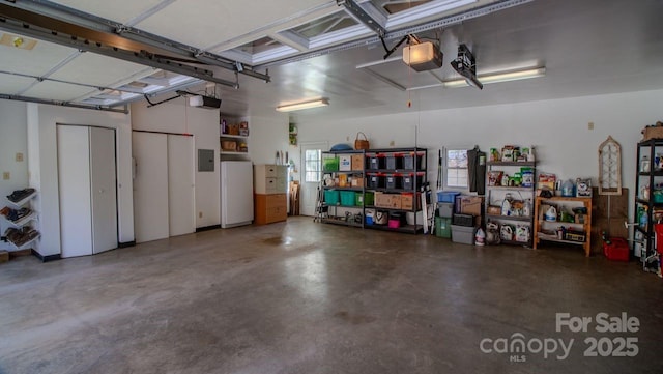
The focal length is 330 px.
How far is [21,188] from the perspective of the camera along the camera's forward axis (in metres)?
5.25

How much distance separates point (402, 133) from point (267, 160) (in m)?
3.50

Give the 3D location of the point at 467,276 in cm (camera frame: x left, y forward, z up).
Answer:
(-181, 440, -118)

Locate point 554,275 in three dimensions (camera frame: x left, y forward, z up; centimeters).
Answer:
(-302, 448, -119)

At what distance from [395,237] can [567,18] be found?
4.75m

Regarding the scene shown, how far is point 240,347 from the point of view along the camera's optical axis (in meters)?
2.70

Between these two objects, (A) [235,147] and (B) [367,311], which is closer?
(B) [367,311]

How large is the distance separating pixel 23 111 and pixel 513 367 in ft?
24.0

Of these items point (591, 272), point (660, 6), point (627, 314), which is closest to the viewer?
point (660, 6)

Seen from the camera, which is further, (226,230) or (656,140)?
(226,230)

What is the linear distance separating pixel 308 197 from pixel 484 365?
295 inches

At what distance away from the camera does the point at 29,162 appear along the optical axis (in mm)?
5277

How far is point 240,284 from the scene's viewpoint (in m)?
4.09

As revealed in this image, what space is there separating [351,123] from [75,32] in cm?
664

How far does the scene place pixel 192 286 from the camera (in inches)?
158

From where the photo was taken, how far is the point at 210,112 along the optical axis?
7309mm

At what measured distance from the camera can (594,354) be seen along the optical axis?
2635 millimetres

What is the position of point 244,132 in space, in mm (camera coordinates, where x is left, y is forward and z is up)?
(2138, 8180, 1357)

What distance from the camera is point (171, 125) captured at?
21.6ft

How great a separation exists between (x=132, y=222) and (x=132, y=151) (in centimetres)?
128

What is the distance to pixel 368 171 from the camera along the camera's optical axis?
25.8ft

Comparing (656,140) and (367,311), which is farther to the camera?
(656,140)

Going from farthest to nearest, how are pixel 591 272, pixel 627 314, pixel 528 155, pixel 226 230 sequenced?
pixel 226 230
pixel 528 155
pixel 591 272
pixel 627 314
